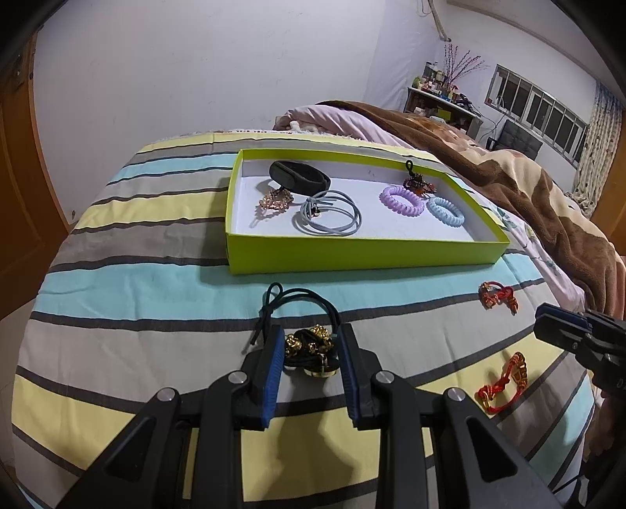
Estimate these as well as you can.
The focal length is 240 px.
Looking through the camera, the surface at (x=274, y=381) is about 84 millimetres away.
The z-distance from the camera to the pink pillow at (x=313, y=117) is 588 millimetres.
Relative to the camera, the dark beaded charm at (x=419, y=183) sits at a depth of 267 millimetres.
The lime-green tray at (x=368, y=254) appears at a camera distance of 161 millimetres.
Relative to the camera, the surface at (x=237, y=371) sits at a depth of 80 millimetres.
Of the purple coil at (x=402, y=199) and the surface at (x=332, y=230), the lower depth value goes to the surface at (x=332, y=230).
